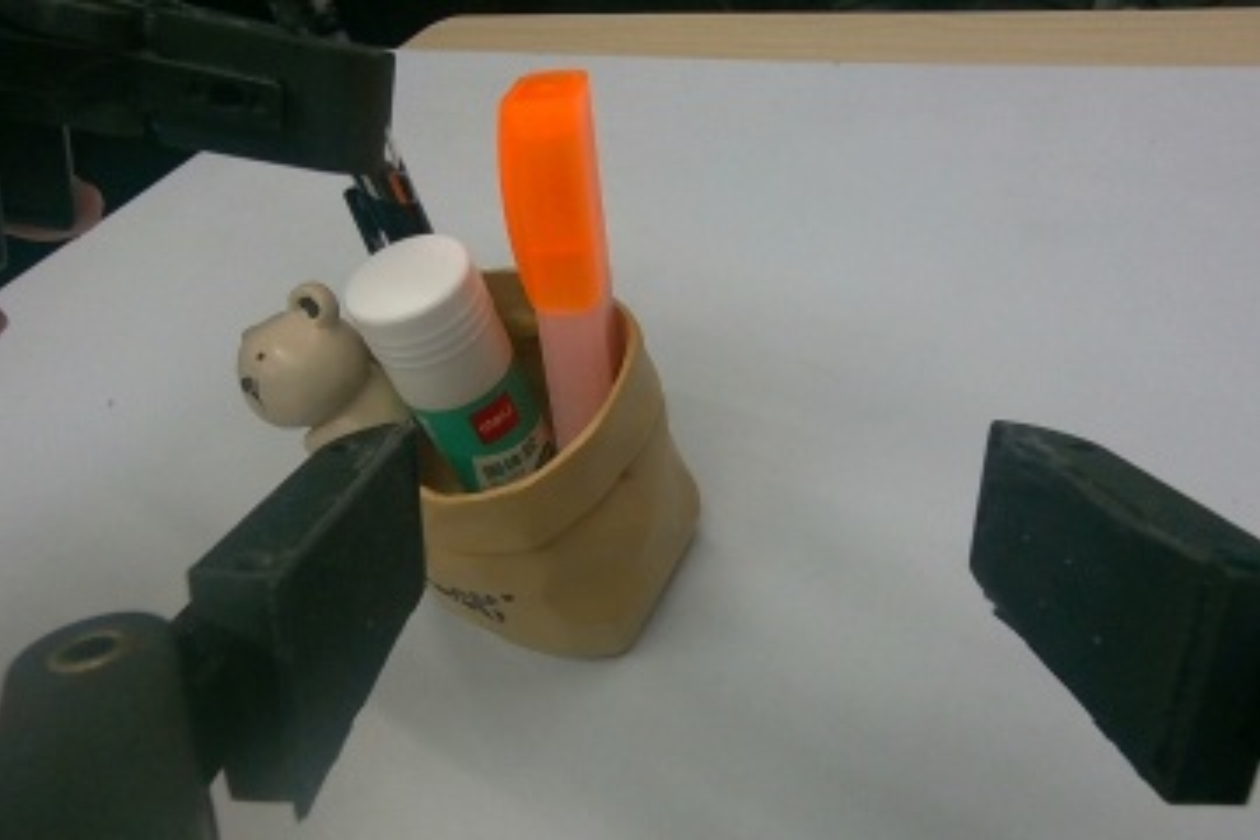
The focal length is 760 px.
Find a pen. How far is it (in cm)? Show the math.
Location: (544, 127)
Edge pixels: (520, 263), (607, 252)
Size in the image = √((607 - 520)² + (263 - 252)²) = 88 px
Real size ≈ 1.6 cm
Depth = focal length × real size / size in the image = 760 × 1.6 / 88 = 13.8 cm
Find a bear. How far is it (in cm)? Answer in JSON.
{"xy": [313, 379], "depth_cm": 15.1}
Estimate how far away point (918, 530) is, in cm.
19.7
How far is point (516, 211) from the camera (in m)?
0.138
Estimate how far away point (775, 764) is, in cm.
16.9
